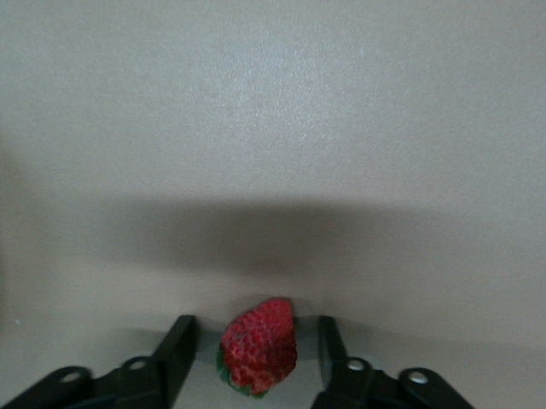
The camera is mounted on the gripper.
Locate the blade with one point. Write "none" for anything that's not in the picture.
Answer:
none
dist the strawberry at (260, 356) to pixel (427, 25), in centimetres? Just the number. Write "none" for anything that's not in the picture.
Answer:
14.7
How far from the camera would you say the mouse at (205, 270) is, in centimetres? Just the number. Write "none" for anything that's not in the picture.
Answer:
none
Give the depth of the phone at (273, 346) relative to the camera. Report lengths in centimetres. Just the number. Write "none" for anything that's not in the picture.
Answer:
none
